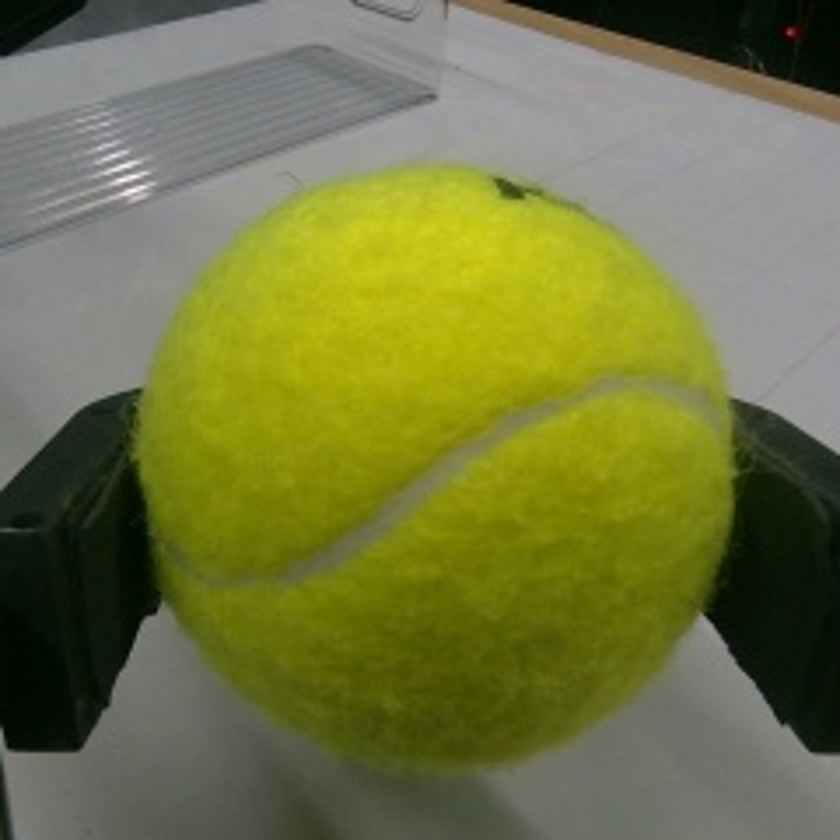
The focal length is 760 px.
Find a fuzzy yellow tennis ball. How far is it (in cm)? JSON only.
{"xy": [435, 453], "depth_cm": 5.3}
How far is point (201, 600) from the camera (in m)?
0.064
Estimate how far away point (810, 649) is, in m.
0.071
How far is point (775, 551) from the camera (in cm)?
7.7
